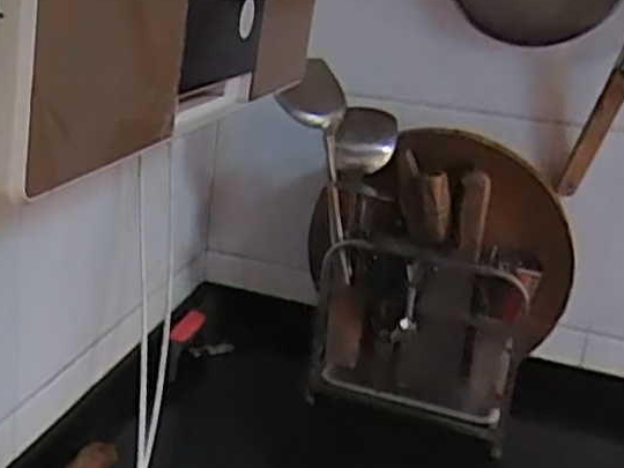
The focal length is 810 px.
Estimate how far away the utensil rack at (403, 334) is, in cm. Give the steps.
Opposite edges: (316, 306), (520, 364)
True size ≈ 27.3 cm
Size in the image = √((520 - 316)² + (364 - 306)²) = 212 px
Distance from the camera = focal length × true size / size in the image = 810 × 27.3 / 212 = 104.3 cm
